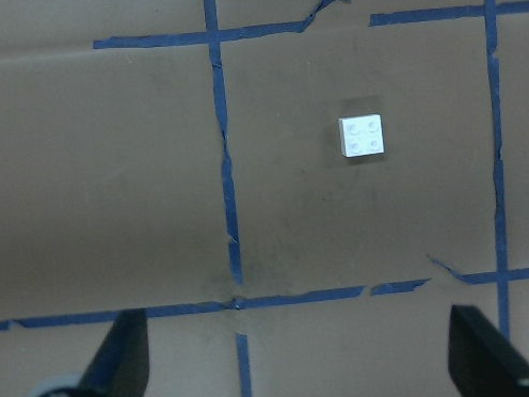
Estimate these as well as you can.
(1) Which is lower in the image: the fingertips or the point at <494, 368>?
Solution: The point at <494, 368>
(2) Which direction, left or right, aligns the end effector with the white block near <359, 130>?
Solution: Right
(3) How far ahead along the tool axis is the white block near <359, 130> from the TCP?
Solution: Roughly 259 mm
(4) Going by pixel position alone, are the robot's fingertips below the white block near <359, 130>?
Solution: Yes
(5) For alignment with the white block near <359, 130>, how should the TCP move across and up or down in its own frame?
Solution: Right 71 mm, then up 38 mm
